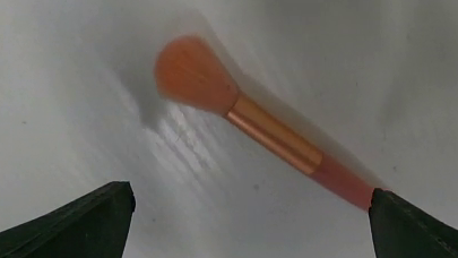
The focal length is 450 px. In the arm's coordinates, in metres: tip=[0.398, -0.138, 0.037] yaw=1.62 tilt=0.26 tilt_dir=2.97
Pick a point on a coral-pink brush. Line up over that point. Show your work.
Coral-pink brush: at (244, 113)
Going straight down, the gripper lands at: (246, 150)
Error right in the picture ≈ -0.001 m
Error up in the picture ≈ 0.021 m
Picture right, in the arm's axes = (cos(yaw), sin(yaw)) = (cos(1.62), sin(1.62)) = (-0.049, 0.999)
Picture up, in the arm's axes = (-sin(yaw), cos(yaw)) = (-0.999, -0.049)
Move = error right × picture right + error up × picture up = -0.001 × (-0.049, 0.999) + 0.021 × (-0.999, -0.049) = (-0.021, -0.002) m
Goal = tip + move = (0.398, -0.138) + (-0.021, -0.002) = (0.377, -0.140) m
Distance to move = √((-0.021)² + (-0.002)²) = 0.021 m
Lined up before the move (within 0.02 m)? 0.021 ≥ 0.02, so no
